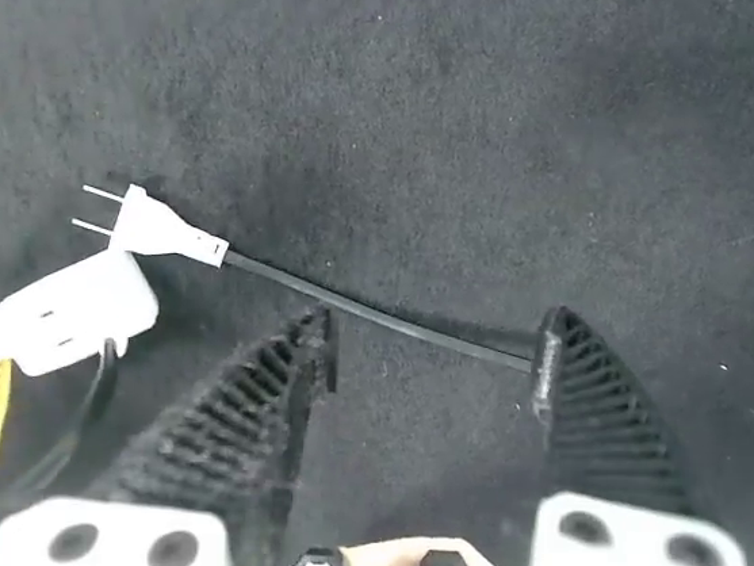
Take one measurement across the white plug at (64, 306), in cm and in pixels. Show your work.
True size ≈ 3.4 cm
Opposite edges: (50, 274), (86, 357)
Size in pixels = √((86 − 50)² + (357 − 274)²) = 90 px
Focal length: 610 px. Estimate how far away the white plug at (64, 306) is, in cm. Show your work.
Distance from the camera = focal length × true size ÷ size in pixels = 610 × 3.4 ÷ 90 = 23.0 cm
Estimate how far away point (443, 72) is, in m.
0.21
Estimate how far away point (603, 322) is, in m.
0.23
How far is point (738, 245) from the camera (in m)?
0.22
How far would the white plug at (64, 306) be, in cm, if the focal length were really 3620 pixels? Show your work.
Distance from the camera = focal length × true size ÷ size in pixels = 3620 × 3.4 ÷ 90 = 136.8 cm
